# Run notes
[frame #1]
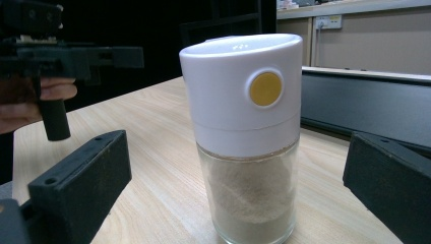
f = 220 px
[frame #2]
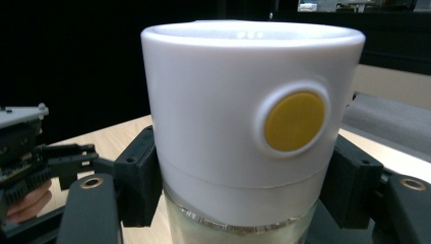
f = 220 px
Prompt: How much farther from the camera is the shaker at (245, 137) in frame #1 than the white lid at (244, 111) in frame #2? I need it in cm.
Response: 4.5 cm

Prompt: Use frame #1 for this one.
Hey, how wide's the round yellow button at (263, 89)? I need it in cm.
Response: 1.2 cm

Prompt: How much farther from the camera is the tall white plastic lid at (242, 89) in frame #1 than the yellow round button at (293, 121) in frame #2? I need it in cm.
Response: 3.2 cm

